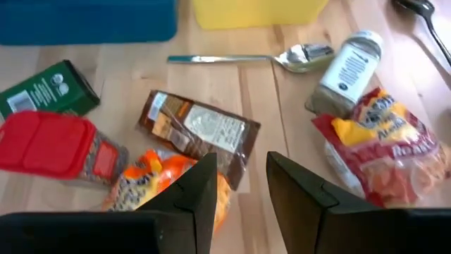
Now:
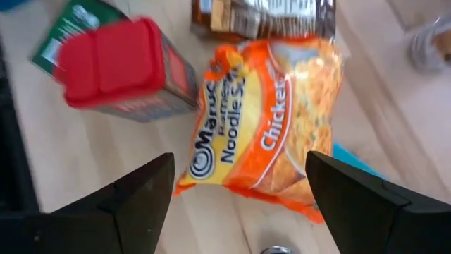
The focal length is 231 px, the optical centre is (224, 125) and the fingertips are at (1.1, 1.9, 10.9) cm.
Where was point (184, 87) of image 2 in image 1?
[106, 173]
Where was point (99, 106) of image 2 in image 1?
[19, 172]
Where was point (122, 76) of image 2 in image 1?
[47, 159]
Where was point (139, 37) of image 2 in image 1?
[74, 134]
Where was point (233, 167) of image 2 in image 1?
out of view
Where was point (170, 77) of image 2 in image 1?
[88, 169]
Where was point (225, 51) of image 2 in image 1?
[150, 156]
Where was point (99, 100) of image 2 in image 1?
[21, 169]
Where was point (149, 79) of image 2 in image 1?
[64, 170]
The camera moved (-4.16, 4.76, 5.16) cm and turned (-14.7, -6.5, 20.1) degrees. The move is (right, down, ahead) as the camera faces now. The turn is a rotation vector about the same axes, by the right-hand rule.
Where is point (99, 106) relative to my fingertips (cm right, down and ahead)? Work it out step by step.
Match in image 1: (19, 172)
Lens distortion: small
Corrected for the turn = (19, 172) rotated by (14.7, 6.5, -20.1) degrees = (85, 166)
Disparity in y = 166 - 106 = 60 px
Pixels from centre = 166 - 125 = 41 px
Depth = (focal length · move down - pixels from centre · move ahead) / disparity = (231 · 4.76 - 41 · 5.16) / 60 = (1099.56 - 211.56) / 60 = 888 / 60 = 14.8 cm
Right of the camera = (x - centre x) · depth / focal length = (99 - 224) · 14.8 / 231 = -8.0 cm
Down from the camera = (y - centre y) · depth / focal length = (106 - 125) · 14.8 / 231 = -1.2 cm
From the fingertips = (right, down, depth) - fingertips = (-8.0, -1.2, 14.8) - (1.1, 1.9, 10.9) = (-9.1, -3.1, 3.9) cm
Would the fingertips close on that exact spot? no
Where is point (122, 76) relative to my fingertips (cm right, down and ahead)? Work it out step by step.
Match in image 1: (47, 159)
Lens distortion: small
Corrected for the turn = (47, 159) rotated by (14.7, 6.5, -20.1) degrees = (100, 149)
Disparity in y = 149 - 76 = 73 px
Pixels from centre = 149 - 125 = 24 px
Depth = (focal length · move down - pixels from centre · move ahead) / disparity = (231 · 4.76 - 24 · 5.16) / 73 = (1099.56 - 123.84) / 73 = 975.72 / 73 = 13.4 cm
Right of the camera = (x - centre x) · depth / focal length = (122 - 224) · 13.4 / 231 = -5.9 cm
Down from the camera = (y - centre y) · depth / focal length = (76 - 125) · 13.4 / 231 = -2.8 cm
From the fingertips = (right, down, depth) - fingertips = (-5.9, -2.8, 13.4) - (1.1, 1.9, 10.9) = (-7.0, -4.7, 2.5) cm
Would the fingertips close on that exact spot? no
